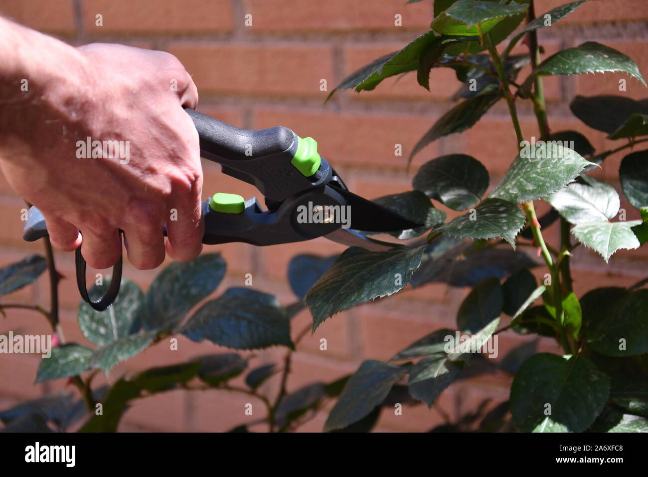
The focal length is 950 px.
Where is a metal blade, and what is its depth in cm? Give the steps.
Pixel: (373, 215)
Edge pixels: (328, 185), (419, 226)
Size in the image = √((419 − 328)² + (226 − 185)²) = 100 px
Real size ≈ 5.4 cm
Distance from the camera = focal length × real size / size in the image = 950 × 5.4 / 100 = 51.3 cm
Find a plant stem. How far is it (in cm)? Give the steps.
Pixel: (505, 91)
Edge pixels: (488, 34), (520, 146)
Size in the image = √((520 − 488)² + (146 − 34)²) = 116 px
Real size ≈ 6.1 cm
Distance from the camera = focal length × real size / size in the image = 950 × 6.1 / 116 = 50.0 cm
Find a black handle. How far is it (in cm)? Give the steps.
Pixel: (256, 157)
Edge pixels: (185, 109), (321, 184)
Size in the image = √((321 − 185)² + (184 − 109)²) = 155 px
Real size ≈ 7.9 cm
Distance from the camera = focal length × real size / size in the image = 950 × 7.9 / 155 = 48.4 cm
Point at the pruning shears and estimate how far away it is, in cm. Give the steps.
Pixel: (282, 193)
Edge pixels: (26, 222), (414, 222)
Size in the image = 414 − 26 = 388 px
Real size ≈ 20.7 cm
Distance from the camera = focal length × real size / size in the image = 950 × 20.7 / 388 = 50.7 cm
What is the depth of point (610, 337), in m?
0.500
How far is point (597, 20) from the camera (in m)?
0.653
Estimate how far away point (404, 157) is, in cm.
75.8
